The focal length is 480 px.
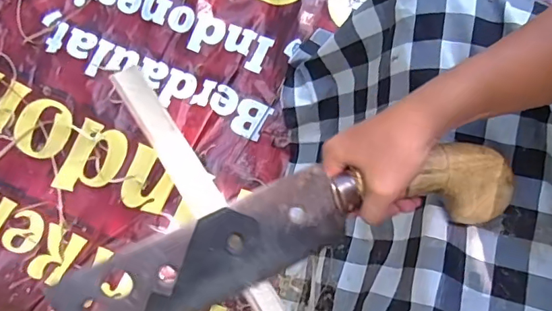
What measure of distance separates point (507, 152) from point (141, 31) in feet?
1.772

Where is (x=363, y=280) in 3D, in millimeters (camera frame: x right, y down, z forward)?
(93, 130, 505)

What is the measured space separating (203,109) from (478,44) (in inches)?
15.19

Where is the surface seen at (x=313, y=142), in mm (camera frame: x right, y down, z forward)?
(51, -17, 635)

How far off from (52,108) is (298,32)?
1.196ft

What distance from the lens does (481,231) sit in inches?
17.47

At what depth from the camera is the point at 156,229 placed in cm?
65.0

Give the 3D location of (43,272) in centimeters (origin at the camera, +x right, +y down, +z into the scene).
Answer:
(-30.0, 15.0, 67.2)

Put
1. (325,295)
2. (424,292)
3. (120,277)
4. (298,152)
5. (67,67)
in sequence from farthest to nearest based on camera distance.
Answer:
(67,67) → (298,152) → (325,295) → (424,292) → (120,277)

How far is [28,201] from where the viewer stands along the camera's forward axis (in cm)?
69.5

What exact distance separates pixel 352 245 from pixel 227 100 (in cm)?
27.7

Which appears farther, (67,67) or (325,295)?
(67,67)

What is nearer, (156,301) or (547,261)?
(156,301)

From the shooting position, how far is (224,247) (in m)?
0.375

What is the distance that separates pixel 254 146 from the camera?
2.163 feet

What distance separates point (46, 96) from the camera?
720mm

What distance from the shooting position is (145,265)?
1.187ft

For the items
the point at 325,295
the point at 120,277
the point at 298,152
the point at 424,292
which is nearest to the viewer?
the point at 120,277

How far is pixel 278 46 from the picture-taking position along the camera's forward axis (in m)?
0.696

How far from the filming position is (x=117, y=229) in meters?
0.658

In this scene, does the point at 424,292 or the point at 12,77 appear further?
the point at 12,77

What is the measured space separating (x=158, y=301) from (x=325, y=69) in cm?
35.2

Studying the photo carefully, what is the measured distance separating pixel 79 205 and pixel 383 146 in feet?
1.569
